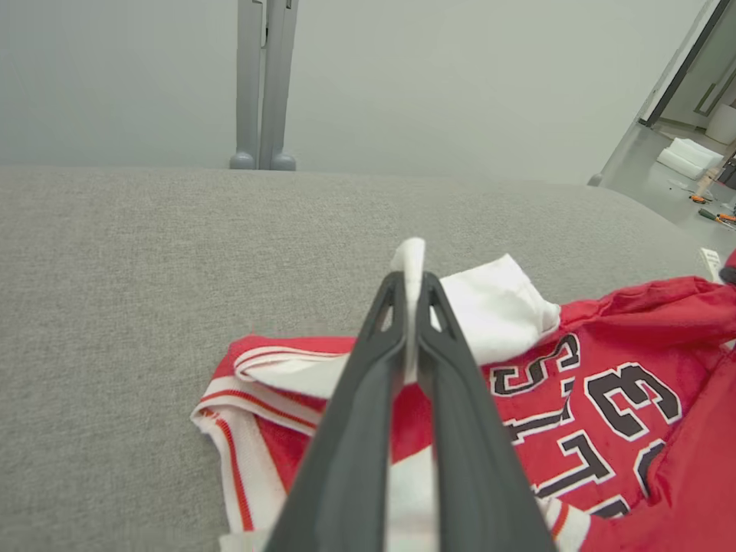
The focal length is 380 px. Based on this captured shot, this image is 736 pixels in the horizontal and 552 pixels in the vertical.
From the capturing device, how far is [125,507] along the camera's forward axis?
0.142 meters

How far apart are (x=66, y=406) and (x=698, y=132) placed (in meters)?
5.652

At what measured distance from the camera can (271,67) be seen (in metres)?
0.572

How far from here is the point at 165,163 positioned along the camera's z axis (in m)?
0.610

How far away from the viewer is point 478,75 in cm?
70.5

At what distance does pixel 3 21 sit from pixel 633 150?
3.323 meters

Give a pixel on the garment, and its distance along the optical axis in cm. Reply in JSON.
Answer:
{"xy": [637, 428], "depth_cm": 20.8}

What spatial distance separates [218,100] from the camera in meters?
0.576

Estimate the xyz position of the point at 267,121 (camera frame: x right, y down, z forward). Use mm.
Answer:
(-167, -258, 625)

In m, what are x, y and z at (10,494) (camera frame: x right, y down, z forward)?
(-0.127, 0.078, 0.137)

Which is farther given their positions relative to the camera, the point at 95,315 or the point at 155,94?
the point at 155,94

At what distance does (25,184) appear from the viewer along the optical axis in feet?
0.895

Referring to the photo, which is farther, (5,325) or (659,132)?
(659,132)

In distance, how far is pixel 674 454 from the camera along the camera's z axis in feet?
0.648

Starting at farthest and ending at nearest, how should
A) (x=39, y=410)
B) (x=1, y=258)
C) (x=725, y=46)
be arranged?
(x=725, y=46) → (x=1, y=258) → (x=39, y=410)

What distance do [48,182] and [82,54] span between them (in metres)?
0.319

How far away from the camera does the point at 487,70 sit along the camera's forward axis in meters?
0.703

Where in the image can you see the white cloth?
[412,257]

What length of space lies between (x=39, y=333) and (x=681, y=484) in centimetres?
33.7
